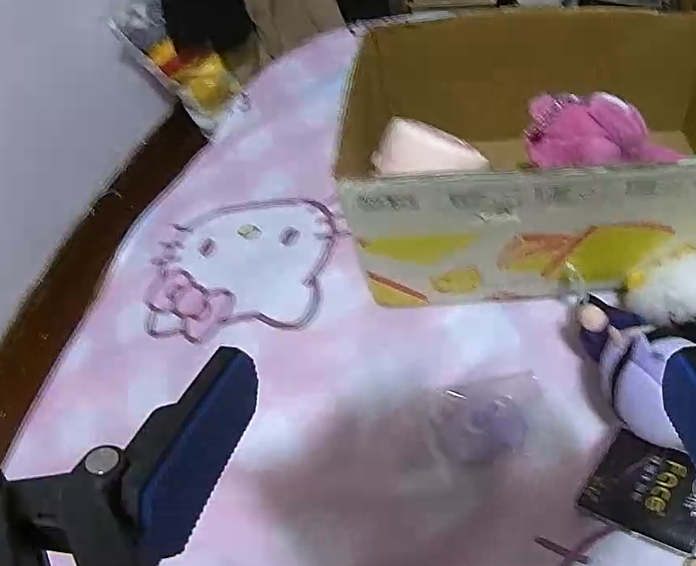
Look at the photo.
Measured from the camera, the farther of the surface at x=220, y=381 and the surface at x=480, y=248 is the surface at x=480, y=248.
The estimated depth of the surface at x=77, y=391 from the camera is 34 cm.
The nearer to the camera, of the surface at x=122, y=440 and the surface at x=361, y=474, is the surface at x=361, y=474.
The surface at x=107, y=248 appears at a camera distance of 115 cm.
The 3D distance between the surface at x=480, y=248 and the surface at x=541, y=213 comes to 4 cm.
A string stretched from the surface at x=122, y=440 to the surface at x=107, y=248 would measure 98 cm.
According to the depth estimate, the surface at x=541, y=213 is 22 cm from the camera.
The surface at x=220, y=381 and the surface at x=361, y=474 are 17 cm apart.
